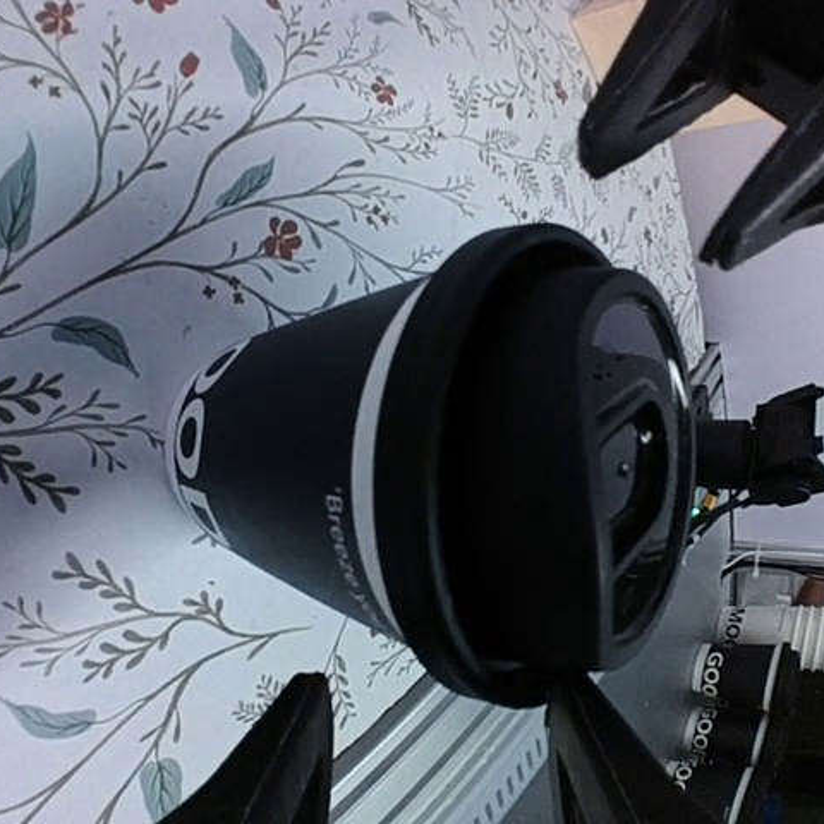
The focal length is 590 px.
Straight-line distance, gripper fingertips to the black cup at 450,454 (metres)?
Approx. 0.048m
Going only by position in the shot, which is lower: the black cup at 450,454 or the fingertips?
The fingertips
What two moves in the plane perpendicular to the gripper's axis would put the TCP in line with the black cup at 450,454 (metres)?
0.001m right, 0.048m up
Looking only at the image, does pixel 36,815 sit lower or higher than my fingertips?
Lower
